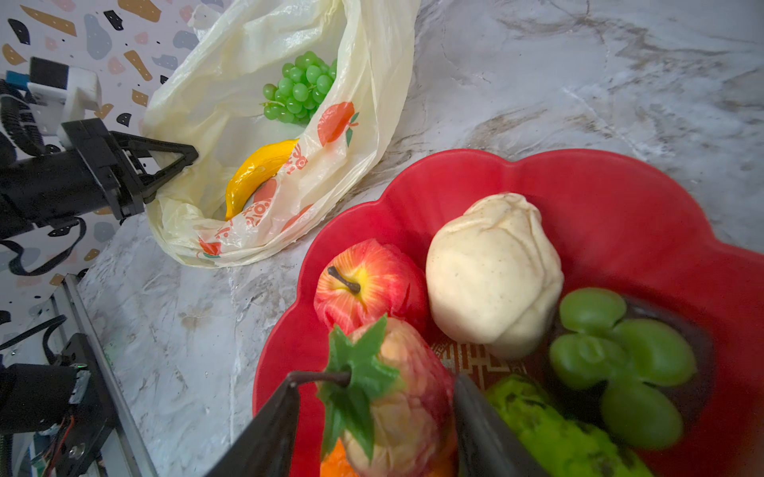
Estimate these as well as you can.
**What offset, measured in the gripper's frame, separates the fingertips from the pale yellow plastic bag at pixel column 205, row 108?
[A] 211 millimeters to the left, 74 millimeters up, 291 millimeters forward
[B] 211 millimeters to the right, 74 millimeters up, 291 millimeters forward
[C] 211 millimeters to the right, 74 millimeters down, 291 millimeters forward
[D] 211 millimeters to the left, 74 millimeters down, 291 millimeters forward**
A

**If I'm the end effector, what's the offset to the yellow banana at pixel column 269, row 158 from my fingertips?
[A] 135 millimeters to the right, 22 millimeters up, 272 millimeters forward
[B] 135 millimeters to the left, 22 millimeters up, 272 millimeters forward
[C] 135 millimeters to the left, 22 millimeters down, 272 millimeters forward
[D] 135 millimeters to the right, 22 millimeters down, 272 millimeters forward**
B

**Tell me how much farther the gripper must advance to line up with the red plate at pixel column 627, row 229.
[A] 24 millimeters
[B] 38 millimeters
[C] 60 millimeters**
C

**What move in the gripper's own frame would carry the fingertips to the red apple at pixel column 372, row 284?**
3 millimeters to the left, 4 millimeters up, 54 millimeters forward

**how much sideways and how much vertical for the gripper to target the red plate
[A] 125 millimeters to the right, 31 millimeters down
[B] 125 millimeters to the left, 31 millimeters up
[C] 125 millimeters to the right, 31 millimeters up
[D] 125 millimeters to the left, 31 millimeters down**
C

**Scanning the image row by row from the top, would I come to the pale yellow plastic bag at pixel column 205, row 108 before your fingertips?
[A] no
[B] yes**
B

